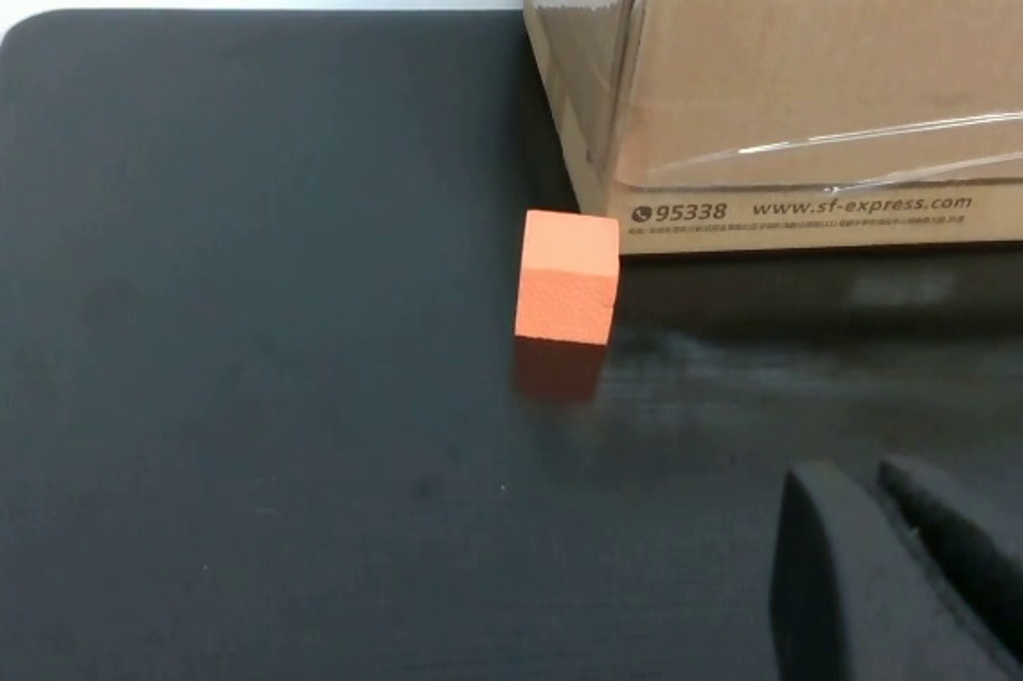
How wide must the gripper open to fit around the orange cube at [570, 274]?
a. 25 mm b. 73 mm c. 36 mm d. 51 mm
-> c. 36 mm
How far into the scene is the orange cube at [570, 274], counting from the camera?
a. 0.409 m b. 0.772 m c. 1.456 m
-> a. 0.409 m
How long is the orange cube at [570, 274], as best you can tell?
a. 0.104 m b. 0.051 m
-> b. 0.051 m
